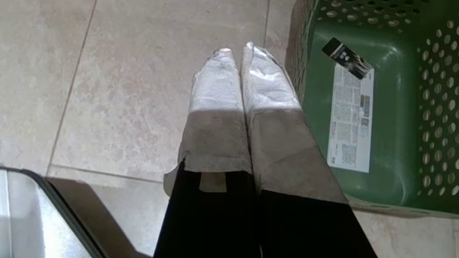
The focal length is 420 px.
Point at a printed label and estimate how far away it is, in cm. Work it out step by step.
Pixel: (350, 109)
Edge pixels: (348, 169), (353, 74)
Span in pixels = √((353 - 348)² + (169 - 74)²) = 95 px
Physical span ≈ 17.2 cm
Distance from the camera = focal length × physical span / span in pixels = 420 × 17.2 / 95 = 76.0 cm
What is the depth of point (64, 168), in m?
0.711
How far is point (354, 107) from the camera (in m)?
0.744
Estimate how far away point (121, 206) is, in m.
0.686
